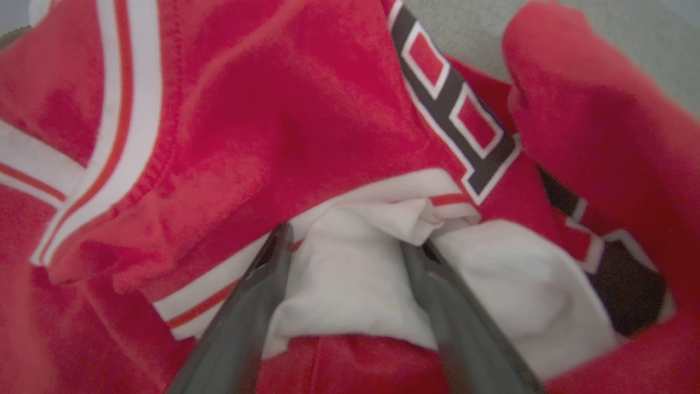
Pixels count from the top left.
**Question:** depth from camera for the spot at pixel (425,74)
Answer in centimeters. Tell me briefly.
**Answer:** 9.9 centimetres or so.

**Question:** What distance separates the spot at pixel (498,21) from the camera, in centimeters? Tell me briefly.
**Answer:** Roughly 13.6 centimetres from the viewpoint.

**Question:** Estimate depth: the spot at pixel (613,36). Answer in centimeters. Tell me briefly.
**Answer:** Approximately 14.1 centimetres.

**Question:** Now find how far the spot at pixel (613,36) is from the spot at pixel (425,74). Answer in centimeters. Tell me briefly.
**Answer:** Straight line: 13.4 centimetres.

